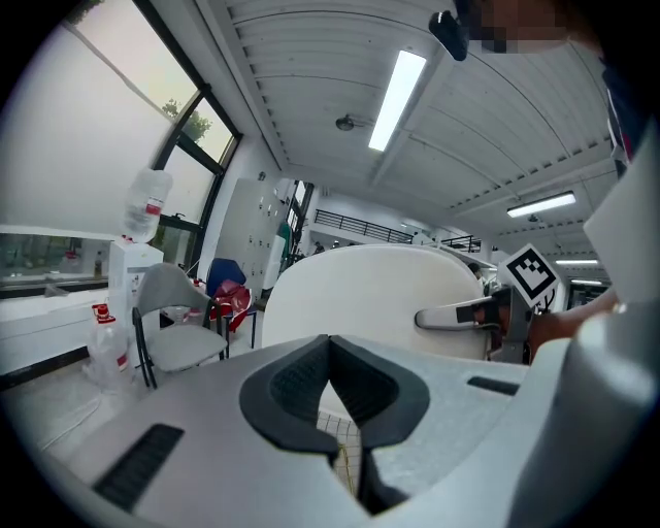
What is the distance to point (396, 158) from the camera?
2.076 m

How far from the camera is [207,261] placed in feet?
5.677

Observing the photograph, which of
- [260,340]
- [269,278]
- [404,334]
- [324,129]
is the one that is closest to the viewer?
[404,334]

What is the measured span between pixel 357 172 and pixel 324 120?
4.217ft

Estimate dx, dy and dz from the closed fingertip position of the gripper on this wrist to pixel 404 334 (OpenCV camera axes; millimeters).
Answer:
(97, 49, 85)

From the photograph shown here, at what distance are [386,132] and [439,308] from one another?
1870mm

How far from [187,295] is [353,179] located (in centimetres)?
321.1

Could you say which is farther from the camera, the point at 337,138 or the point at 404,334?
the point at 337,138

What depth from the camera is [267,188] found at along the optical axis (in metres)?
1.852

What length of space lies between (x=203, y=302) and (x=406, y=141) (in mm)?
2786

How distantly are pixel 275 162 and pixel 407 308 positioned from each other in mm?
3296

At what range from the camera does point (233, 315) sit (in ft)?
3.774

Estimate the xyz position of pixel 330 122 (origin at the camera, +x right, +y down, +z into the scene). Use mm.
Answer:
(14, -1869, 1674)

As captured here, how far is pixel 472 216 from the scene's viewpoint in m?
2.836

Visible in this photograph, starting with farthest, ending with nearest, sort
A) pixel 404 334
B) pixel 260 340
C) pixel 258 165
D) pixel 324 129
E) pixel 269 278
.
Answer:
1. pixel 269 278
2. pixel 258 165
3. pixel 324 129
4. pixel 260 340
5. pixel 404 334

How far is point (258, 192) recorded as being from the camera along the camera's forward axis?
5.724 ft

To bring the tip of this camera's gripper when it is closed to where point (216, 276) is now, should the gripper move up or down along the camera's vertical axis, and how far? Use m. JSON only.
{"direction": "down", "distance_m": 0.087}

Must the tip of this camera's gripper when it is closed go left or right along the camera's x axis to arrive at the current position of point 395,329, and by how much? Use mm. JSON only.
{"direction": "right", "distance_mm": 84}

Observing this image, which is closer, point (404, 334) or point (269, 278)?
point (404, 334)

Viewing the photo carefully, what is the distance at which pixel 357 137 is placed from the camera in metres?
1.868

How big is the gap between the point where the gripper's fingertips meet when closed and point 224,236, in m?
2.131

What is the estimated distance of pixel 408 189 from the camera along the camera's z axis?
2.843 metres

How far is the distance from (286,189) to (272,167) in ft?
3.102

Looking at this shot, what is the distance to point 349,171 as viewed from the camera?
2.814m

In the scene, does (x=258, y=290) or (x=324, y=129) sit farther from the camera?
(x=258, y=290)

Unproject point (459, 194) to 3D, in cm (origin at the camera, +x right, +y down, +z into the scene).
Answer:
(249.1, -129.6, 234.5)

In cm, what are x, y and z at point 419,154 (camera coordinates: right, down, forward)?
(130.4, -156.9, 182.0)
